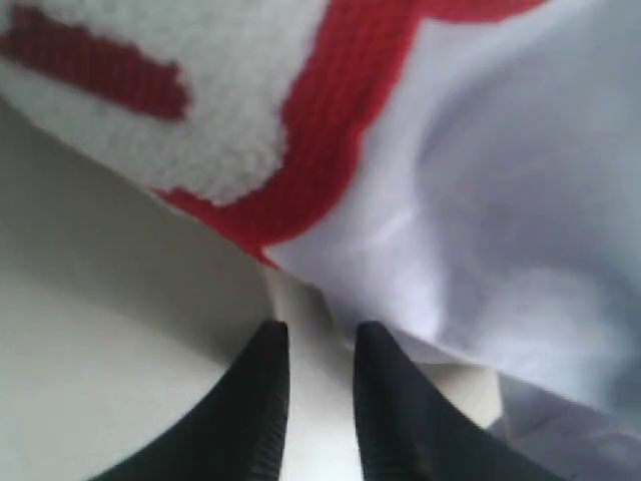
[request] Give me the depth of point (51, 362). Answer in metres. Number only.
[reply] 0.107
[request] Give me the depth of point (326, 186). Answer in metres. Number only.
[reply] 0.090
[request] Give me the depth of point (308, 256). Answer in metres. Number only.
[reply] 0.099
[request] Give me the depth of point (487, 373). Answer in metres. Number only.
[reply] 0.162
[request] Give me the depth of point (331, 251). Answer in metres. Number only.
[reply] 0.099
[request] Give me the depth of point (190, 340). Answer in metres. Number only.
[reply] 0.119
